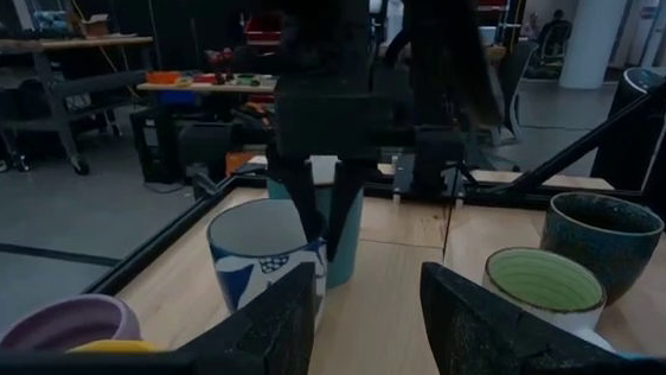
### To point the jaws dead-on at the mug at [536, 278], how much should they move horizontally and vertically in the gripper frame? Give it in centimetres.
right 16.4cm; down 11.3cm

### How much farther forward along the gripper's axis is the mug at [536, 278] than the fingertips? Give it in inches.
approx. 8.1in

